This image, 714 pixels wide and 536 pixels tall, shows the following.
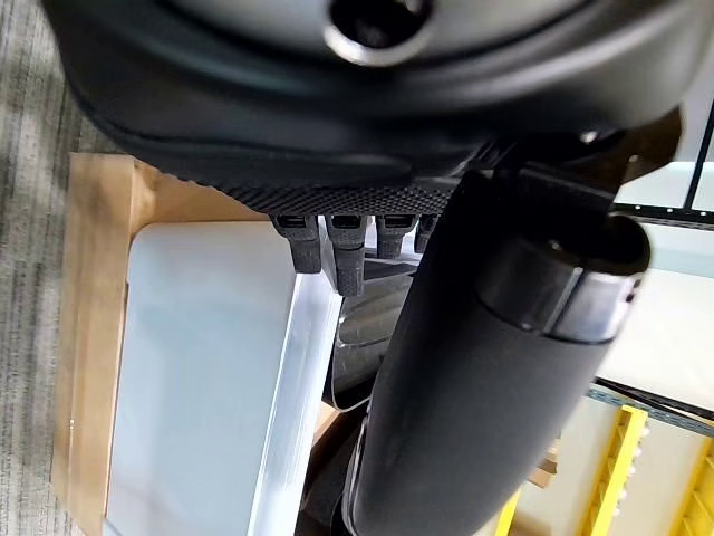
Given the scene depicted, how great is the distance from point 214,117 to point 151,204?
16.52 inches

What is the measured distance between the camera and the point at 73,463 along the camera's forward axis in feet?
1.455

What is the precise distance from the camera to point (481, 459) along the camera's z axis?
0.083 meters

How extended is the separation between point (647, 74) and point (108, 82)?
7.2cm

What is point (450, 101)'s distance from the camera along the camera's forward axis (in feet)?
0.161

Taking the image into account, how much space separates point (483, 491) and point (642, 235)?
0.232ft

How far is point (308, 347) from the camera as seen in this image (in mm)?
242

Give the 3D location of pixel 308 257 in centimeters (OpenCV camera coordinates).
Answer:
(-3.1, -1.2, 16.2)

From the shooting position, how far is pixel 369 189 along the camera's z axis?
79mm

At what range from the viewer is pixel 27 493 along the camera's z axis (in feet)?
1.575

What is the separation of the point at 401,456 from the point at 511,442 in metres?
0.029

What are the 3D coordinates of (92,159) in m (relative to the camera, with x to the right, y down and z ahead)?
(-0.350, -0.155, 0.423)

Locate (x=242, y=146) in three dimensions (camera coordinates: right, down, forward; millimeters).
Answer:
(-22, -23, 58)

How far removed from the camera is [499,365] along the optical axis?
2.78 inches

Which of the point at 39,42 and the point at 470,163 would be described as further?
the point at 39,42

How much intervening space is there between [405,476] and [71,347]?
0.567m

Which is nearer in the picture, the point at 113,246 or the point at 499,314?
the point at 499,314

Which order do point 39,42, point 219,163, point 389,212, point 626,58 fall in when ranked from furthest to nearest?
point 39,42
point 389,212
point 219,163
point 626,58

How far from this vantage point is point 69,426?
1.563ft

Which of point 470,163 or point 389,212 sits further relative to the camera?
point 389,212

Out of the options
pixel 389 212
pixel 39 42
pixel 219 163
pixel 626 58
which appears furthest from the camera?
pixel 39 42

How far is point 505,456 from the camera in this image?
0.082 m

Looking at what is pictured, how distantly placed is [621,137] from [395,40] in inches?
1.60
